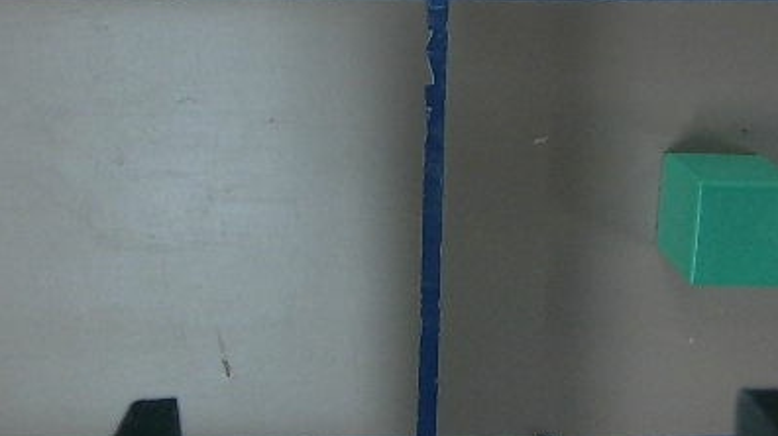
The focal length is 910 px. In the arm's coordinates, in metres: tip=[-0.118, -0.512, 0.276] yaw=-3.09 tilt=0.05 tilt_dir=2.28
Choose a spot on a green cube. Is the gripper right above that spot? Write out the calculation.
Green cube: pixel (731, 207)
Going straight down, the gripper lands at: (394, 119)
Offset right in the image ≈ 0.146 m
Offset up in the image ≈ -0.035 m
Image right, in the arm's axes = (cos(yaw), sin(yaw)) = (cos(-3.09), sin(-3.09)) = (-0.999, -0.052)
Image up, in the arm's axes = (-sin(yaw), cos(yaw)) = (0.052, -0.999)
Move = offset right * image right + offset up * image up = 0.146 * (-0.999, -0.052) + (-0.035) * (0.052, -0.999) = (-0.148, 0.027) m
New position = tip + move = (-0.118, -0.512) + (-0.148, 0.027) = (-0.266, -0.485) m
Length of the move = sqrt((-0.148)^2 + 0.027^2) = 0.150 m
Lined up (within 0.02 m)? 0.150 >= 0.02, so no
